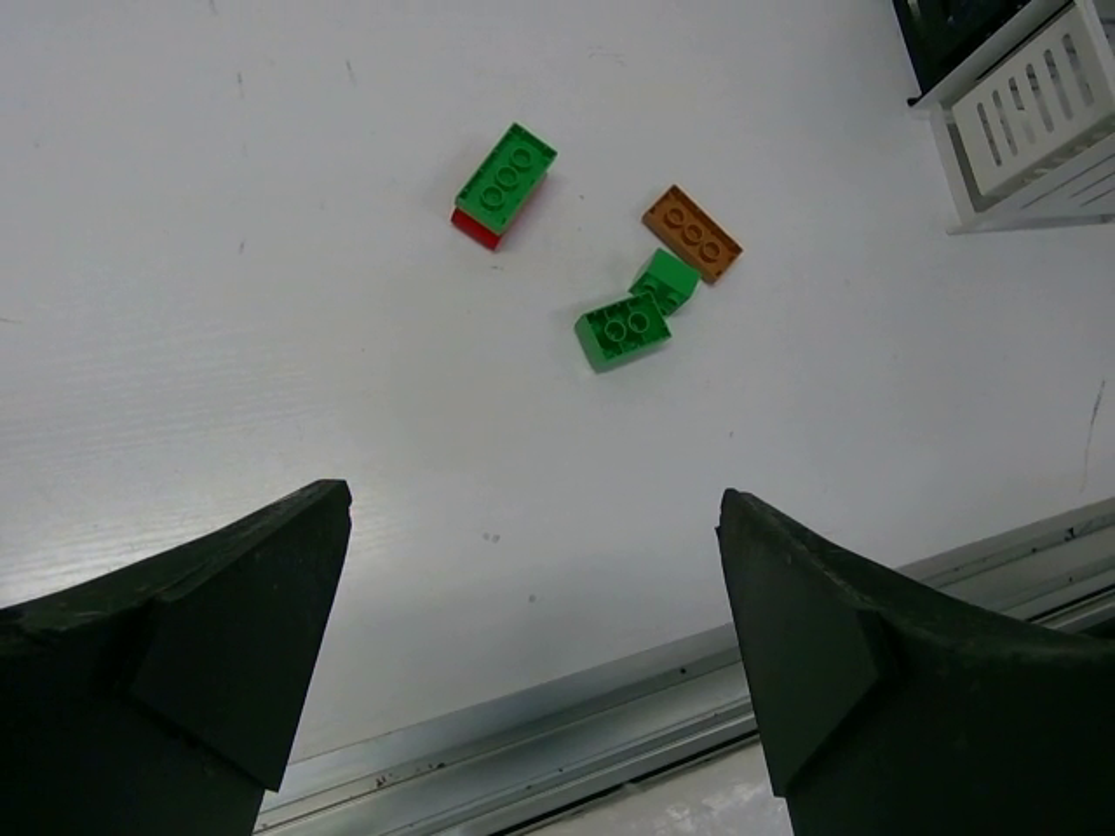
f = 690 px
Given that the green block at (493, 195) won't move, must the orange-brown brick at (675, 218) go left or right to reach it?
Left.
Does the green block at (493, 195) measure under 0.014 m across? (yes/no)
No.
